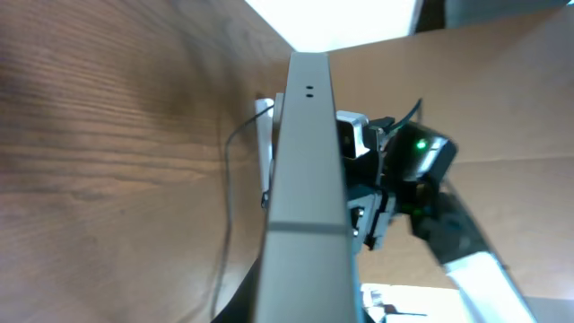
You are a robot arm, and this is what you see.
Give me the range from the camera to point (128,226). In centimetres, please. 30.5cm
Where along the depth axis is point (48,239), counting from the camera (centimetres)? 23.2cm
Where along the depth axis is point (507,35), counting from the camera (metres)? 0.811m
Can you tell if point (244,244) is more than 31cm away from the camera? yes
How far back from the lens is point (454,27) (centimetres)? 86.3cm
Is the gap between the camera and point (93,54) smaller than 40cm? yes
